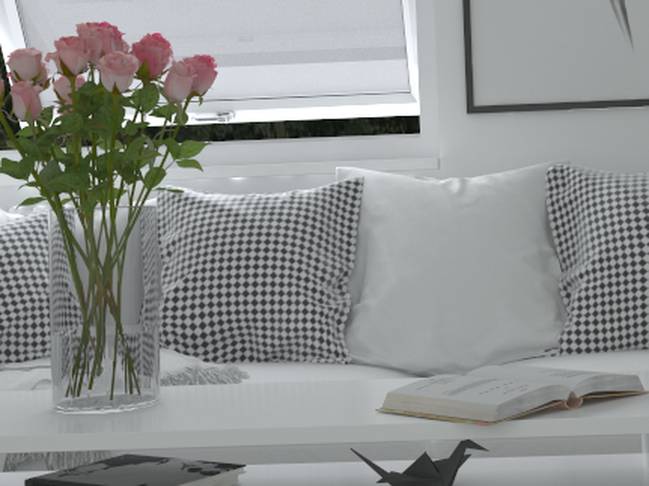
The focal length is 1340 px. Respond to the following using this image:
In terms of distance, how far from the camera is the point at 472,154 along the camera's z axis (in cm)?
357

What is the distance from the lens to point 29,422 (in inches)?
80.5

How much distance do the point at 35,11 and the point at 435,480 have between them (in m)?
2.60

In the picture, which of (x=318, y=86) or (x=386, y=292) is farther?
(x=318, y=86)

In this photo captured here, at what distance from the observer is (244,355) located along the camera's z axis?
3.14m

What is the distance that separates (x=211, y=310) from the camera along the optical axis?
313 cm

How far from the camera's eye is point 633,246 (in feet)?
9.65

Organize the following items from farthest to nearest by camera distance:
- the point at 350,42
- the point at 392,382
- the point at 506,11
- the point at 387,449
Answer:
the point at 350,42
the point at 506,11
the point at 387,449
the point at 392,382

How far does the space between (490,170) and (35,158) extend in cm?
169

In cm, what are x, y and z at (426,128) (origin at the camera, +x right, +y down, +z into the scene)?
(28, -32, 372)

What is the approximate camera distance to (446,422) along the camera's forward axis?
183cm

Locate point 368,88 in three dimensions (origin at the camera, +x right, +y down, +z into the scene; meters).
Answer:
(0.13, -0.48, 4.12)

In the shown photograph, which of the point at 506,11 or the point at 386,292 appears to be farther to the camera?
the point at 506,11

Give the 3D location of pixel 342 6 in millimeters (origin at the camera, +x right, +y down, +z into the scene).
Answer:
(52, -708, 3988)

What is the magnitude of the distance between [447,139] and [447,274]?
2.16ft

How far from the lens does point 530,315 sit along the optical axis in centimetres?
297

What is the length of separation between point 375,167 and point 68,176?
1614 mm

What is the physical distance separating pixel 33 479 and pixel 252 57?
2.21 m

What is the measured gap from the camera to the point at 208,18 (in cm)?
407

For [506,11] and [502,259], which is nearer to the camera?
[502,259]

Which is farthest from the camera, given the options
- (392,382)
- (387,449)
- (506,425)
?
(387,449)

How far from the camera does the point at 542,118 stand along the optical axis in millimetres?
3531
